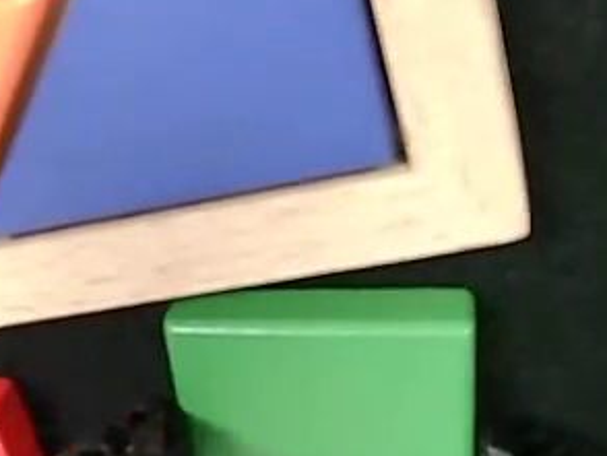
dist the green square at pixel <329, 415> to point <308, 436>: 5 millimeters
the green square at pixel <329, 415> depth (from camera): 123 millimeters
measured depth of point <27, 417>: 138 millimeters
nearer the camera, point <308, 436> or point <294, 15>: Point <294, 15>
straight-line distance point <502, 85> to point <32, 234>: 60 millimeters
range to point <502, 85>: 100 millimeters
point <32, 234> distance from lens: 118 millimeters
